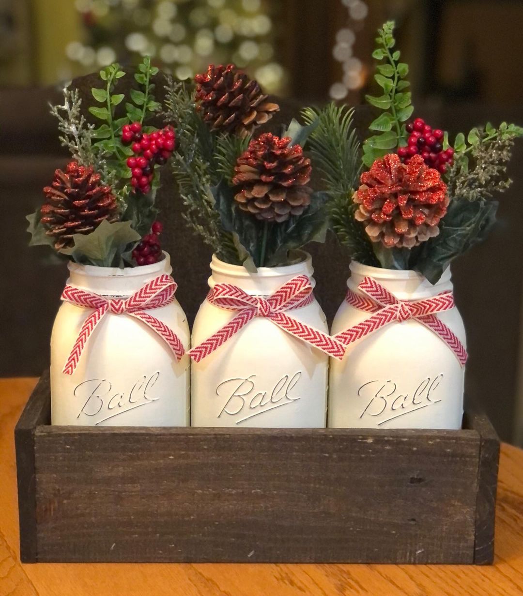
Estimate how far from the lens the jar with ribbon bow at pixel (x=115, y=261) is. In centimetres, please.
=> 78.1 centimeters
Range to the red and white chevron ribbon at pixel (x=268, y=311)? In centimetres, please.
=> 76.2 centimeters
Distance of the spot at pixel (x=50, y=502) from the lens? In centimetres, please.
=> 75.9 centimeters
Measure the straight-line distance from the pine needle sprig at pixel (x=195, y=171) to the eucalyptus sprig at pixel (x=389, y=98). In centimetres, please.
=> 14.8 centimeters
